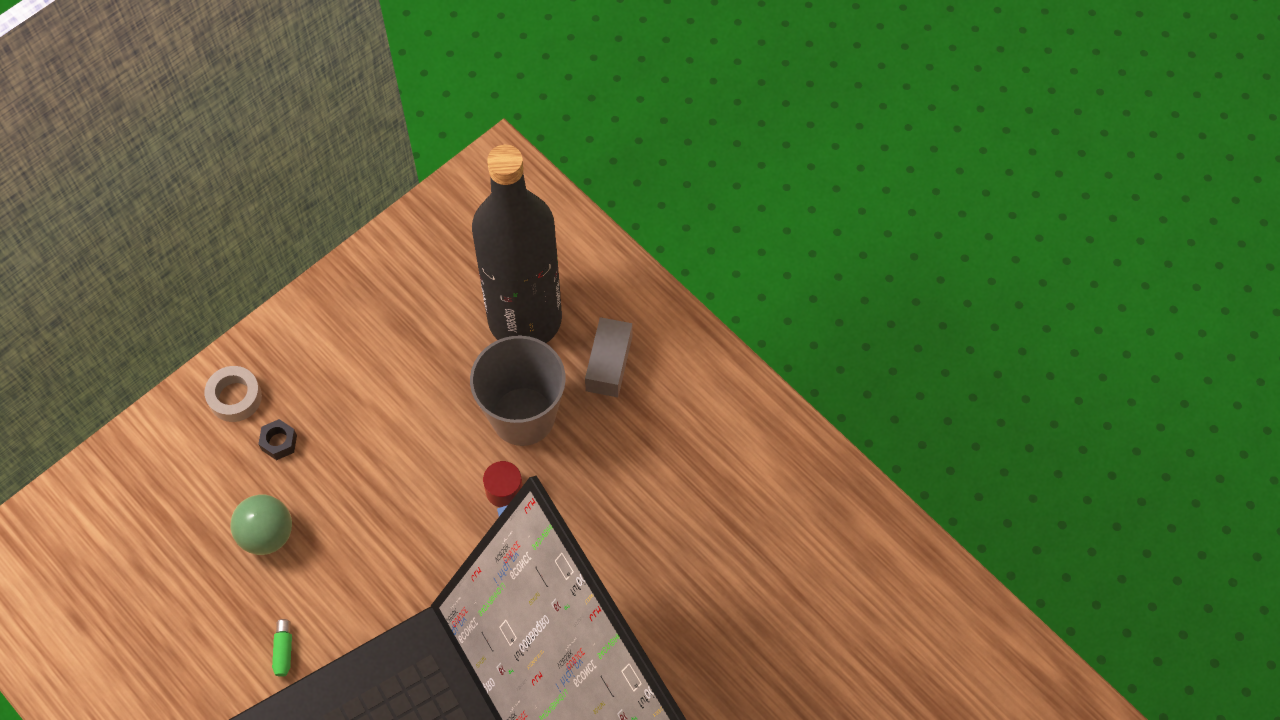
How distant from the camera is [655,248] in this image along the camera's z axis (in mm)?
2532

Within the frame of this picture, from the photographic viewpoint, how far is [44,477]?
164.2cm

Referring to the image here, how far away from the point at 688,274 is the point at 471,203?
0.78 meters

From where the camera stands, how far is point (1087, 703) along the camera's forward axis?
5.100 ft

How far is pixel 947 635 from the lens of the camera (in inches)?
62.24

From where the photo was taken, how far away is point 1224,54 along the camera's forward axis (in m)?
2.69

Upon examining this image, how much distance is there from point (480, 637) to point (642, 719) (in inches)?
8.23

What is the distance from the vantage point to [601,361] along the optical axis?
1.66 m

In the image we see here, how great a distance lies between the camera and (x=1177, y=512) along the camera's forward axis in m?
2.36

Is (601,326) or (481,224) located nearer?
(481,224)

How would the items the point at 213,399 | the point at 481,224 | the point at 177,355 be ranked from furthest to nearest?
the point at 177,355
the point at 213,399
the point at 481,224

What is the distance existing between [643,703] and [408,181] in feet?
3.48

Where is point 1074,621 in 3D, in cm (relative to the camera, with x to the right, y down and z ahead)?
(58.9, 35.5, 229.2)

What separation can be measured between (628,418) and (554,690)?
315 mm

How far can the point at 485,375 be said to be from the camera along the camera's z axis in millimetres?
1624

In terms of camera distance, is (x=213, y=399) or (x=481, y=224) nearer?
(x=481, y=224)

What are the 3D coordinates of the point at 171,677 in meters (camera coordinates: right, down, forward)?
(-0.433, 0.293, 1.560)
